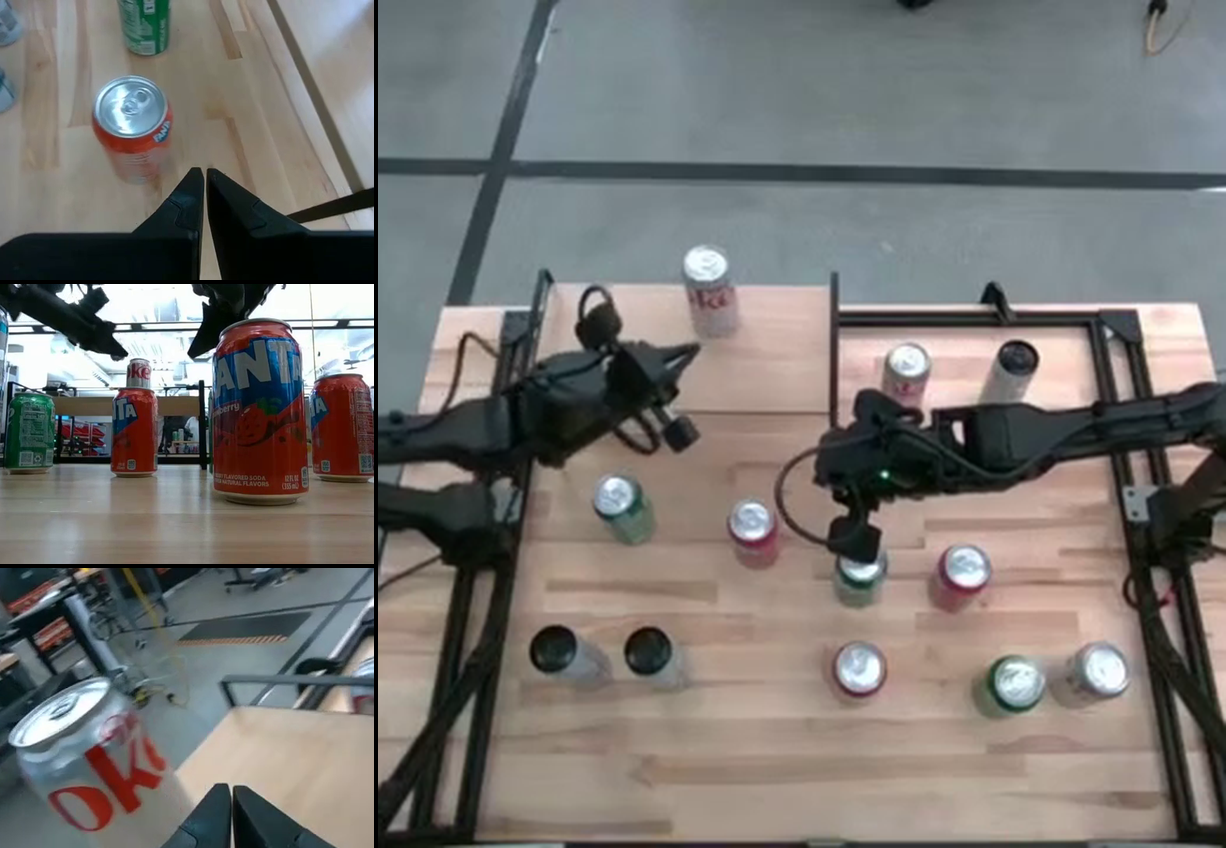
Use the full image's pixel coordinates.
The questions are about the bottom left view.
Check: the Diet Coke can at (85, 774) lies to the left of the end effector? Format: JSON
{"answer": true}
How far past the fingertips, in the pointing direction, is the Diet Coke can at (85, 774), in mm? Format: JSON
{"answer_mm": 42}
